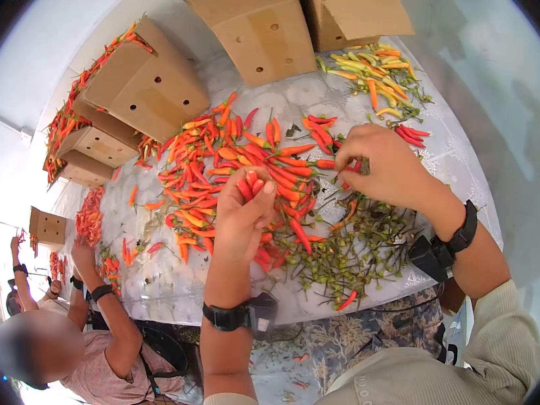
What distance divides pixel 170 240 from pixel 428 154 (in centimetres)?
48.2

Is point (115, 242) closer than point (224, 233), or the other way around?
point (224, 233)

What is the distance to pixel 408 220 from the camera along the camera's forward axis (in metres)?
0.242

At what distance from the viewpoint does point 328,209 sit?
0.288m

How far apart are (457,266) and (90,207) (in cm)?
94.0

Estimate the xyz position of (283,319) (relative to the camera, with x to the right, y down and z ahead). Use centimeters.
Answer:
(1.9, 16.9, 26.6)

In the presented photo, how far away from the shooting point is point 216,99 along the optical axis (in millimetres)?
432

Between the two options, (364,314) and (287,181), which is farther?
(364,314)

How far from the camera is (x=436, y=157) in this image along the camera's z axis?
9.56 inches

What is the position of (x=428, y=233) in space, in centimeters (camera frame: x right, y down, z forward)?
(22.5, 4.2, 22.9)

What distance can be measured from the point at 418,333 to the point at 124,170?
863mm

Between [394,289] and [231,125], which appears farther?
[231,125]

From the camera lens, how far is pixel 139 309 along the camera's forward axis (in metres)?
0.360

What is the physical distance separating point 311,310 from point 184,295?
0.746 ft

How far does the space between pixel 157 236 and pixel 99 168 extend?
0.388m

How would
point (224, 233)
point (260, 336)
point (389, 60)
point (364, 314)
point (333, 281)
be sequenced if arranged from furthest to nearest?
point (260, 336), point (364, 314), point (389, 60), point (333, 281), point (224, 233)

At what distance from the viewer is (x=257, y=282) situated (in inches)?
11.48

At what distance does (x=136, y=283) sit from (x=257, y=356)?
87.7 centimetres

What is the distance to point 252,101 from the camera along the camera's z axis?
389 mm

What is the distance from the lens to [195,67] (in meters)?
0.482

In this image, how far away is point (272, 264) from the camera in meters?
0.289

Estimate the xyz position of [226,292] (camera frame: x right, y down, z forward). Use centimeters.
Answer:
(-5.4, 11.0, 23.6)

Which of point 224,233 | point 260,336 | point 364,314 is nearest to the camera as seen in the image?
point 224,233
